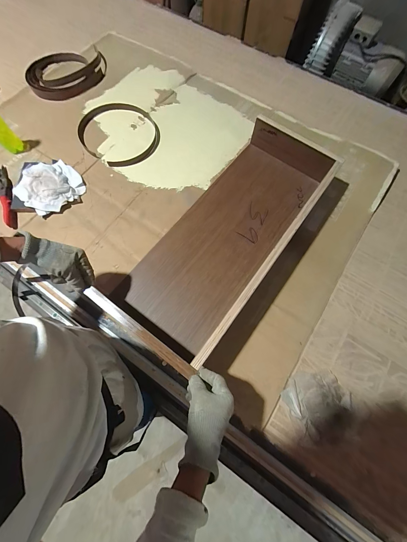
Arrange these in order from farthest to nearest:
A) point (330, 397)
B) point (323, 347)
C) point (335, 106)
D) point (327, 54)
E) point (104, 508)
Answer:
point (327, 54), point (104, 508), point (335, 106), point (323, 347), point (330, 397)

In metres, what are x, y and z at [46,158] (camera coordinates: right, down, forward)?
(-0.516, -0.373, 0.752)

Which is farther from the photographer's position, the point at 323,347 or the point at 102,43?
the point at 102,43

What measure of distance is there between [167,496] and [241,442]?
0.296m

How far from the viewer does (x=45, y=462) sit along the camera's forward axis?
0.716 ft

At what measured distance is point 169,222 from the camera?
2.193 feet

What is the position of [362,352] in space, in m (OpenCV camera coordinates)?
(0.402, 0.207, 0.577)

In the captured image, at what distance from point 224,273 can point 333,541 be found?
681 millimetres

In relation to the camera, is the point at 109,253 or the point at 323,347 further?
the point at 109,253

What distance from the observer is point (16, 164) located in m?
0.750

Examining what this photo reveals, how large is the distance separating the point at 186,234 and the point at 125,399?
420 mm

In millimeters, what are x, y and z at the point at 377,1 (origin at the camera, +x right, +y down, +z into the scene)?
(808, -1254, 1058)

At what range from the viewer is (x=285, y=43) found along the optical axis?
145.3 centimetres

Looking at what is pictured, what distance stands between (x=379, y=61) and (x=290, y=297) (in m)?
1.440

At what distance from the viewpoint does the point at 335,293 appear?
0.625m

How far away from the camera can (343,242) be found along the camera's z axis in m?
0.679

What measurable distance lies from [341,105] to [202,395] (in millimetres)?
1069

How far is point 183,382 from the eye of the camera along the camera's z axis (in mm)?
557

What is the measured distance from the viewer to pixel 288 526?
96.9cm

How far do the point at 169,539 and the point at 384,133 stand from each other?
1227mm

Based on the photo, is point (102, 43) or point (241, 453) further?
point (102, 43)

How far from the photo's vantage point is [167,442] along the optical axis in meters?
1.075

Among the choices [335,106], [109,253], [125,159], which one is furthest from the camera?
[335,106]
